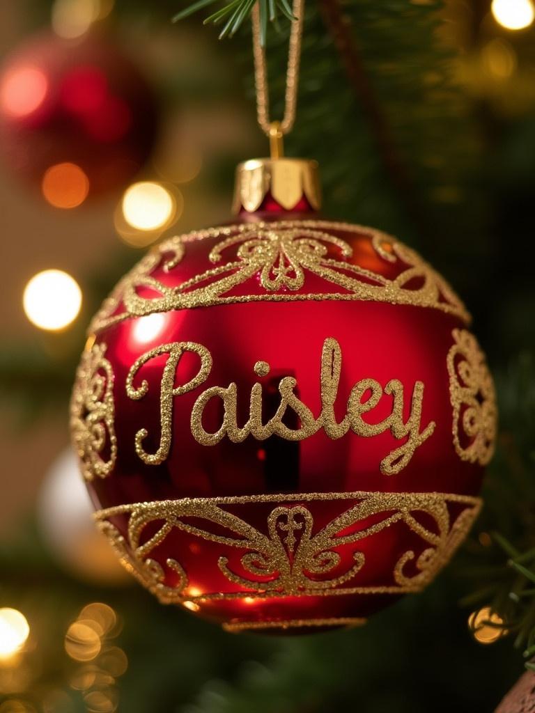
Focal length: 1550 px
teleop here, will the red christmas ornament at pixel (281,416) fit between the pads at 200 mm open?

yes

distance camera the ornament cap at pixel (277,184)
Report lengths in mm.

308 mm

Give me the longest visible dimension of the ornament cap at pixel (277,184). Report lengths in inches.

0.7 in

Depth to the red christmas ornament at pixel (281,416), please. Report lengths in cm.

26.8 cm

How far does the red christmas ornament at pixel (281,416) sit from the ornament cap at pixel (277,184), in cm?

5.9 cm

